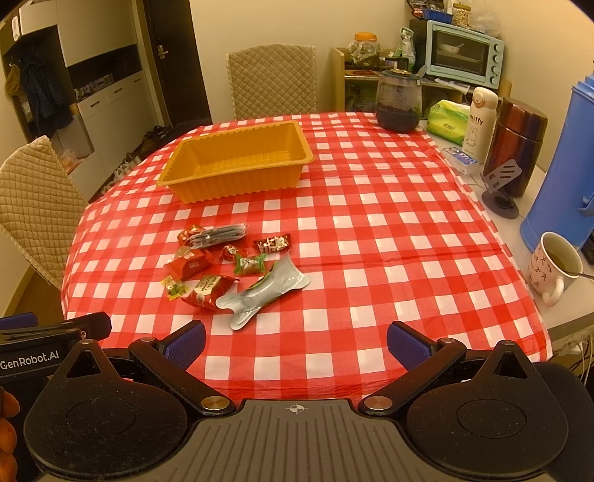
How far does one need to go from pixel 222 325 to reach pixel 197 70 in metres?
3.307

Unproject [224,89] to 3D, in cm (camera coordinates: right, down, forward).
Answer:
(-42.5, -98.2, 138.4)

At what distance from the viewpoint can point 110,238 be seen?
1.480 feet

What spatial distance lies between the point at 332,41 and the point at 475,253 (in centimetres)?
140.8

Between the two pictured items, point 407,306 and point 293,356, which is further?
point 407,306

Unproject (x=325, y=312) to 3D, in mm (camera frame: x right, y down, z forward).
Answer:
(34, 66, 321)

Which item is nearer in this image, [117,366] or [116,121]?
[117,366]

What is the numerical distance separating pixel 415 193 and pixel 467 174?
0.175 metres

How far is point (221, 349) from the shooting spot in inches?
11.63

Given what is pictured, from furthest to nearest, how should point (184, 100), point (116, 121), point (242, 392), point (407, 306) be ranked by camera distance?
point (184, 100) → point (116, 121) → point (407, 306) → point (242, 392)

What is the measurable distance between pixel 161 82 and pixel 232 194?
328.1 centimetres

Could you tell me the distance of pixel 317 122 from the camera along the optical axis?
71.9cm

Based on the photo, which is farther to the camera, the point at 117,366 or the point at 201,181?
the point at 201,181

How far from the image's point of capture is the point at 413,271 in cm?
34.9

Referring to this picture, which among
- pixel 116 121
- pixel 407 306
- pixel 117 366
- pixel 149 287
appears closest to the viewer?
pixel 117 366

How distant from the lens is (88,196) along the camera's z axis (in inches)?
72.20

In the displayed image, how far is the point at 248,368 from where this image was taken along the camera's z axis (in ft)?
0.916

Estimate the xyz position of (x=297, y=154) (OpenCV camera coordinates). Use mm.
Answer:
(1, -204, 529)

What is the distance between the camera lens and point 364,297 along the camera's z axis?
330 mm

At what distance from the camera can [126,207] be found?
50.9 centimetres

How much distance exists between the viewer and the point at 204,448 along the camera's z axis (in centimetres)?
4.2

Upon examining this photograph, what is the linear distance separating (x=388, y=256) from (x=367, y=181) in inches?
7.51

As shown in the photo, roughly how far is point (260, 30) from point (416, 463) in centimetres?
167.5
